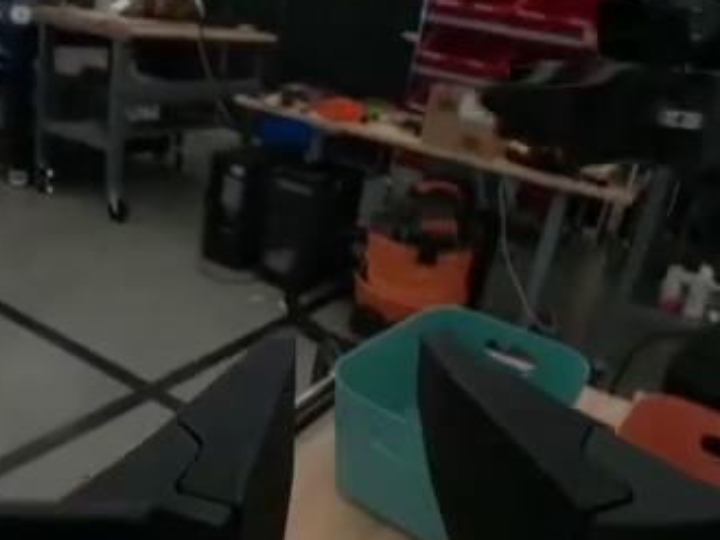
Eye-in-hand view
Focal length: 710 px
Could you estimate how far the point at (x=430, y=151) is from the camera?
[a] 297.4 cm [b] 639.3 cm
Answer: a
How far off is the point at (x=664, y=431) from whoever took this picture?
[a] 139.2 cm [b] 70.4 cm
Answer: b
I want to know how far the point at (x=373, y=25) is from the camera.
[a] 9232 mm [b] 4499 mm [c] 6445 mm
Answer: b
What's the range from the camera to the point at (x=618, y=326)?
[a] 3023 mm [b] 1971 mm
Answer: a
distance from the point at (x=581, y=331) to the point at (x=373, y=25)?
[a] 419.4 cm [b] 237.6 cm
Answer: b
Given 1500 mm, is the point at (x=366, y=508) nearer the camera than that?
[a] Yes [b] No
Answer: a
